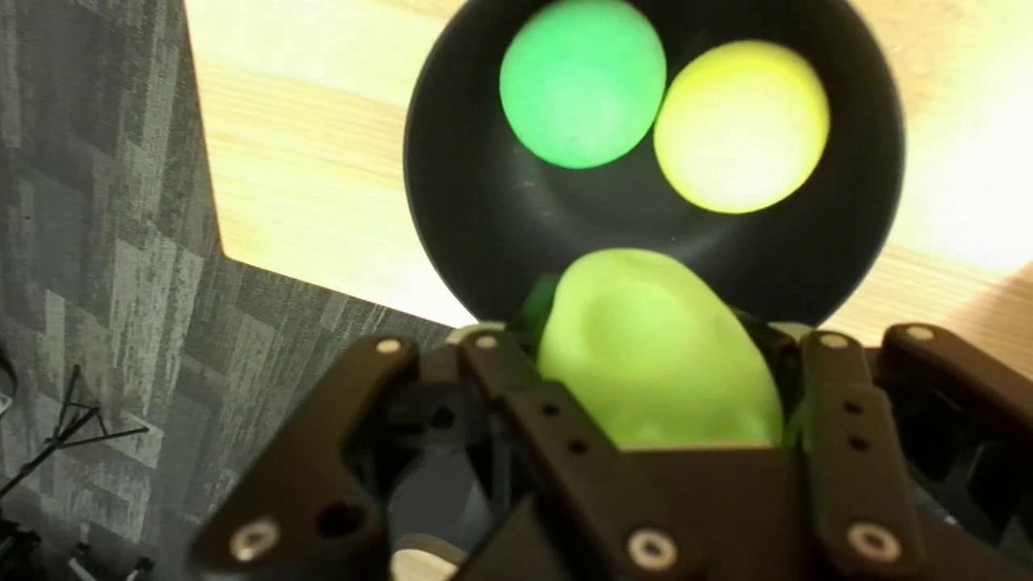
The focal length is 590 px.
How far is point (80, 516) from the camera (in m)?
2.641
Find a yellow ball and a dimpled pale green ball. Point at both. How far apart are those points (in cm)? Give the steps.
Yellow ball: pixel (740, 135), depth ~ 19.5 cm
Dimpled pale green ball: pixel (647, 348), depth ~ 13.3 cm
Offset across the image ~ 7.7 cm
Depth offset = 19.5 - 13.3 = 6.2 cm
Total distance = sqrt(offset across the image**2 + depth offset**2) = sqrt(7.7**2 + 6.2**2) = 9.9 cm
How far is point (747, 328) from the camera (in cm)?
14.3
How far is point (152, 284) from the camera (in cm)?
167.7
